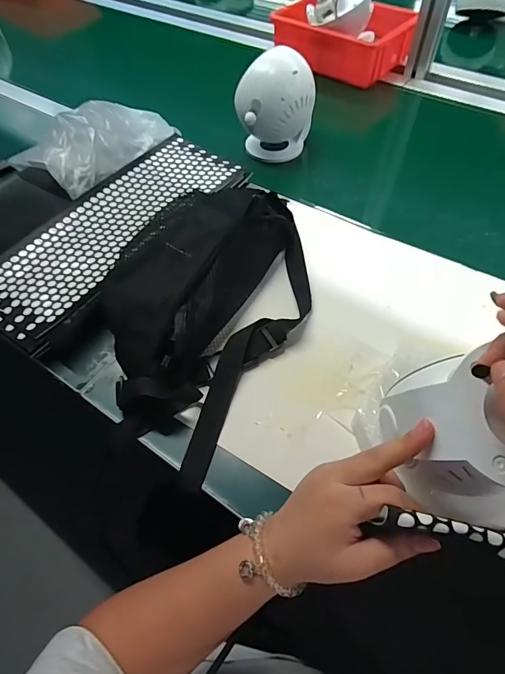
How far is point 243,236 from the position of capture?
44.0 centimetres

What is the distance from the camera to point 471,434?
233 mm

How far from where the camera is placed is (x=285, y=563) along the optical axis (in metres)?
0.256

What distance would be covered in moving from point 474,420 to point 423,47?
0.775m

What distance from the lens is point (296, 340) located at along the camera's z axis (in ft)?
1.384

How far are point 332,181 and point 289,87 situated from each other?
43.2 cm

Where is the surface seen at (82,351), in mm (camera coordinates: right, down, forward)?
(-182, 18, 412)

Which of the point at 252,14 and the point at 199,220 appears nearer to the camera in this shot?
the point at 199,220

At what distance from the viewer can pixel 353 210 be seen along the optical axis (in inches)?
38.59

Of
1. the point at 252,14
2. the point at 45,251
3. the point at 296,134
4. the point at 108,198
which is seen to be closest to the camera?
the point at 45,251

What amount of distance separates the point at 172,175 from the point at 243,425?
0.373m

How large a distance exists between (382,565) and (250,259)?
326 millimetres

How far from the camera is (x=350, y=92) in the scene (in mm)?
830

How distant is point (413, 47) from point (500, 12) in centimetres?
33.8

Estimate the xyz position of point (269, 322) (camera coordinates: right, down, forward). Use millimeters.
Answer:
(18, -14, 423)

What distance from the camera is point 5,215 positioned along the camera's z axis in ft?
1.758

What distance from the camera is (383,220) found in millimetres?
986

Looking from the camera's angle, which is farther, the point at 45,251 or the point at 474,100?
the point at 474,100

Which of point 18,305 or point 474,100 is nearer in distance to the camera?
point 18,305

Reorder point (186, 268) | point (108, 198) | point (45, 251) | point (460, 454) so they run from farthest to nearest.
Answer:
point (108, 198) → point (45, 251) → point (186, 268) → point (460, 454)

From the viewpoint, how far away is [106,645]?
0.273 meters

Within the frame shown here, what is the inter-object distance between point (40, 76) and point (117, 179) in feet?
2.616

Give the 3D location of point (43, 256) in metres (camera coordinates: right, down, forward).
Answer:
(-0.246, -0.092, 0.461)
